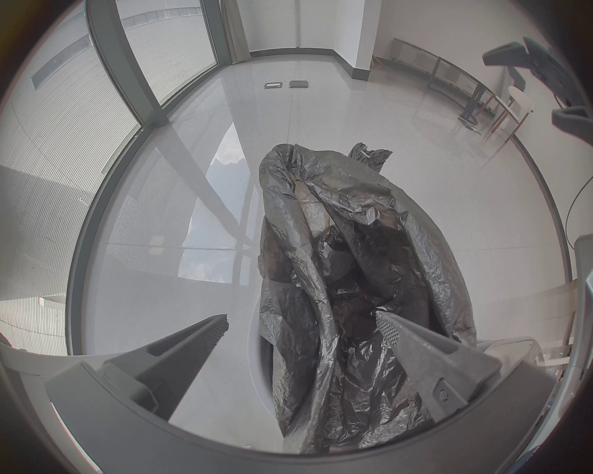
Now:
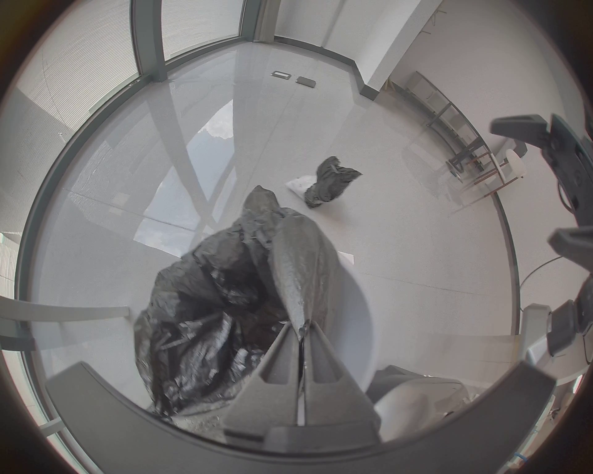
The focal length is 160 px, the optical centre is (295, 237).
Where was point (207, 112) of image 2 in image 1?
[215, 140]
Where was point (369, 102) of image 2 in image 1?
[364, 83]
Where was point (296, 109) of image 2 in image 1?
[298, 112]
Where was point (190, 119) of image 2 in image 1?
[200, 151]
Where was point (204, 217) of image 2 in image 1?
[239, 237]
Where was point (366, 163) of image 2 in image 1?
[385, 142]
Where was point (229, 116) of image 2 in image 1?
[235, 140]
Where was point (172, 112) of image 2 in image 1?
[182, 150]
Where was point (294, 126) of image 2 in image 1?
[302, 128]
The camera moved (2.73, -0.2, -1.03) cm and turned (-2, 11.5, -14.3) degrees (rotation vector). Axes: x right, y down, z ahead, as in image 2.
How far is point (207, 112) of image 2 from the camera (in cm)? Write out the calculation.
Same point in image 1: (215, 140)
Lens distortion: too large to triangulate
Depth by eye ≈ 47.7 cm
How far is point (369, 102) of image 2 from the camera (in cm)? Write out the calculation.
Same point in image 1: (364, 83)
Lens distortion: too large to triangulate
Depth by eye ≈ 90.1 cm
